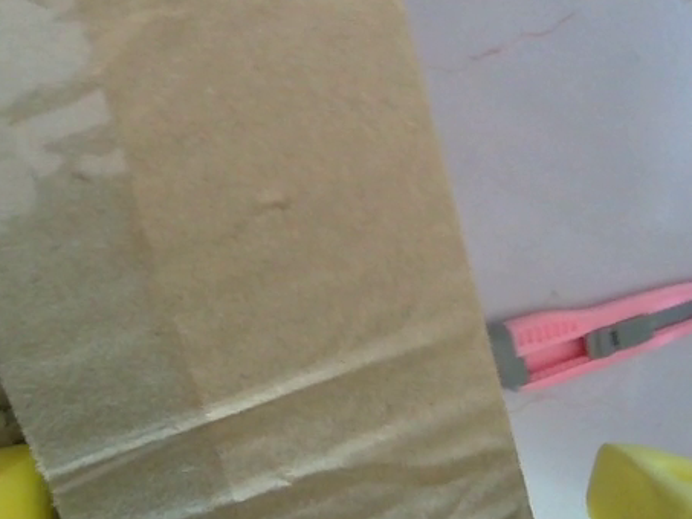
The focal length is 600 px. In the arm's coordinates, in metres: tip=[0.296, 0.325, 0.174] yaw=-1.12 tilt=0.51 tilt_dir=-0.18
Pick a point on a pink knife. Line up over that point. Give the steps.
Pink knife: pixel (628, 330)
Where the gripper would land: (206, 320)
Error right in the image: about 0.203 m
Error up in the image: about -0.013 m
Image right, in the arm's axes = (cos(yaw), sin(yaw)) = (cos(-1.12), sin(-1.12)) = (0.436, -0.900)
Image up, in the arm's axes = (-sin(yaw), cos(yaw)) = (0.900, 0.436)
Move = error right * image right + error up * image up = 0.203 * (0.436, -0.900) + (-0.013) * (0.900, 0.436) = (0.077, -0.188) m
Goal = tip + move = (0.296, 0.325) + (0.077, -0.188) = (0.373, 0.137) m
Distance to move = sqrt(0.077^2 + (-0.188)^2) = 0.203 m
Lined up before the move (within 0.02 m)? 0.203 >= 0.02, so no
